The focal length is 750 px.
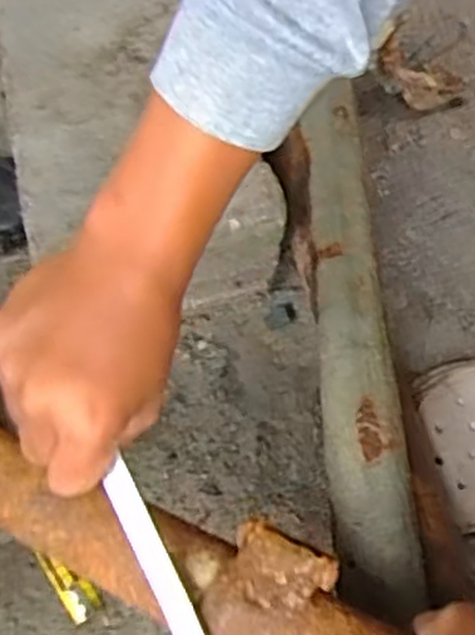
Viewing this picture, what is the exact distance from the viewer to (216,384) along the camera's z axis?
23.39 inches

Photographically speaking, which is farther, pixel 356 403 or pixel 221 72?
pixel 356 403

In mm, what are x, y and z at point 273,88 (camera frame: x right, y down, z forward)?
(15, -93, 299)

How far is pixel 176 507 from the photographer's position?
555mm

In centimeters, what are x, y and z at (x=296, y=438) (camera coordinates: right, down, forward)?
(4.5, 9.2, 57.2)

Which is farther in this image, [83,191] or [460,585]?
[83,191]

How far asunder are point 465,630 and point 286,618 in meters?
0.078

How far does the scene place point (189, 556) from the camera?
1.203 ft

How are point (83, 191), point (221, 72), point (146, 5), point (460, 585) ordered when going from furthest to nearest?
point (146, 5)
point (83, 191)
point (460, 585)
point (221, 72)

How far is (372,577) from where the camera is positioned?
15.80 inches

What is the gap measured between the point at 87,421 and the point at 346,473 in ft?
0.573

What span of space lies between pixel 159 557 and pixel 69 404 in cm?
9.1

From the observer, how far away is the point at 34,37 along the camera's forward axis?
613 mm

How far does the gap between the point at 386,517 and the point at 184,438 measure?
205 mm

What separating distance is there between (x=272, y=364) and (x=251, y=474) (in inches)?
3.58

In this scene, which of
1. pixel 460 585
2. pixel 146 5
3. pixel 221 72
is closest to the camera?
pixel 221 72

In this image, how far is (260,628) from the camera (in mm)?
337

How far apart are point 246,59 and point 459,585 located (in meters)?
0.313

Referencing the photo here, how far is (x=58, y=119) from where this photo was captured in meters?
0.571

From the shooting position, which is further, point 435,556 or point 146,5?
point 146,5

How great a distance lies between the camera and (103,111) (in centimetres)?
57.3

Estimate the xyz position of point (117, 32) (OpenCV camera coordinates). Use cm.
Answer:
(-10.0, -23.7, 61.6)

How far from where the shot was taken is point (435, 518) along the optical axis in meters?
0.450
